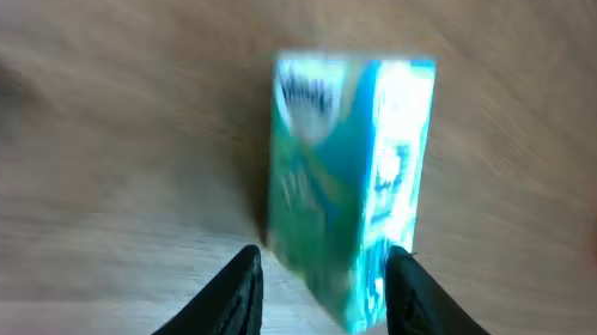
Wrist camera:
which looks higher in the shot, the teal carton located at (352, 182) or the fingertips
The teal carton located at (352, 182).

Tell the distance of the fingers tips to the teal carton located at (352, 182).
0.022 m.

